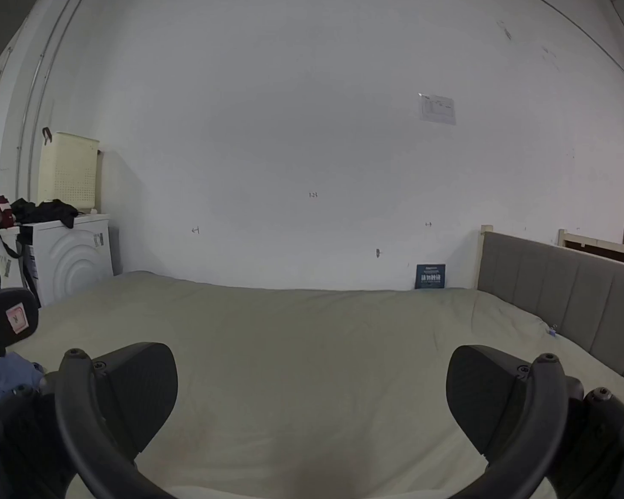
I'm trying to figure out if point (359, 424) or point (390, 211) is closer to the camera. Which?
A) point (359, 424)
B) point (390, 211)
A)
Tell me the distance from the viewpoint to point (427, 139).
A) 43.1 inches
B) 79.9 inches
A)
Depth reading at point (304, 14)?
A) 38.3 inches
B) 67.3 inches
C) 208.0 inches
D) 118.3 inches
A)
Depth reading at point (310, 270)?
A) 82.3 inches
B) 48.8 inches
B)
Tell me the distance from the camera to point (261, 32).
A) 141.1 inches
B) 74.8 inches
C) 39.7 inches
C)
I'd like to know the distance between point (310, 270) and point (359, 424).
A) 34.6 inches
B) 10.7 inches
C) 62.3 inches
D) 19.2 inches
A)
Along the viewing direction, how far away is point (268, 271)?
A) 25.2 inches
B) 49.2 inches
B)
